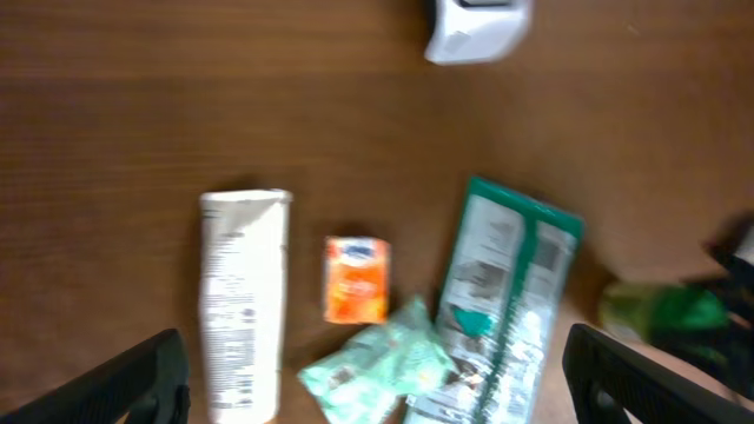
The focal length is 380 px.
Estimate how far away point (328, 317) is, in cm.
33.8
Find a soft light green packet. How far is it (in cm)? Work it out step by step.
Location: (391, 364)
Edge pixels: (358, 335), (397, 399)
Size in the image = √((397 - 358)² + (399 - 335)²) = 75 px
Physical size ≈ 6.5 cm
Distance = focal length · physical size / size in the image = 380 · 6.5 / 75 = 32.9 cm
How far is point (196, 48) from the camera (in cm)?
34.6
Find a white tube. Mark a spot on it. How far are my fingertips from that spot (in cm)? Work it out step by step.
Where the fingertips would meet: pixel (374, 348), depth ≈ 9.5 cm
White tube: pixel (244, 222), depth ≈ 31.8 cm
Ahead = object depth - fingertip depth = 31.8 - 9.5 = 22.3 cm
Right of the fingertips ≈ -11.0 cm
Down from the fingertips ≈ -2.6 cm
Straight-line distance = √(ahead² + right² + down²) = √(22.3² + (-11.0)² + (-2.6)²) = 25.0 cm
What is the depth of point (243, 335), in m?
0.31
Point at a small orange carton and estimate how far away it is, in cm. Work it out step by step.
Location: (357, 254)
Edge pixels: (356, 237), (356, 323)
Size in the image = 323 - 237 = 86 px
Physical size ≈ 7.6 cm
Distance = focal length · physical size / size in the image = 380 · 7.6 / 86 = 33.6 cm
